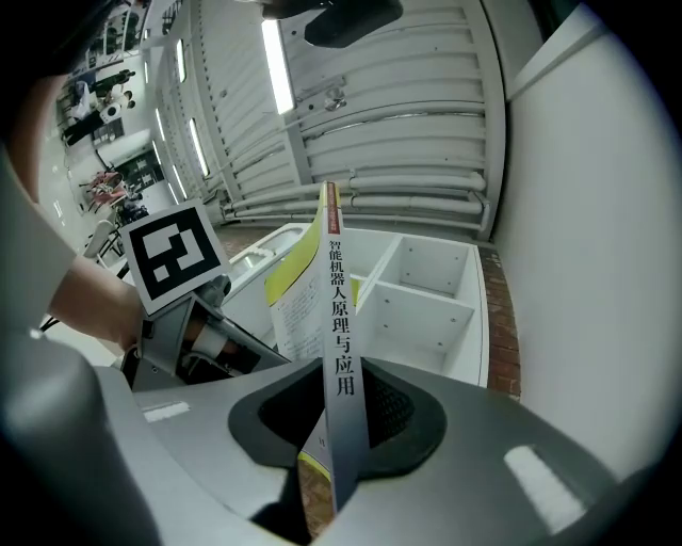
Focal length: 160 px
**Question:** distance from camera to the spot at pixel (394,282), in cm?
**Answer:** ~63.9cm

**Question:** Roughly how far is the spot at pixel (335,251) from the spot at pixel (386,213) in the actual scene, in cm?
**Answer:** ~138.0cm

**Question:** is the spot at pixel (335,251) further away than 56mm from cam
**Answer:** Yes

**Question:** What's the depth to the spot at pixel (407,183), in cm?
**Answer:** ~102.1cm

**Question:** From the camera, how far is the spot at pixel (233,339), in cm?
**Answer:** ~11.2cm

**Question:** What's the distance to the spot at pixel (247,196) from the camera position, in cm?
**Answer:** ~274.2cm

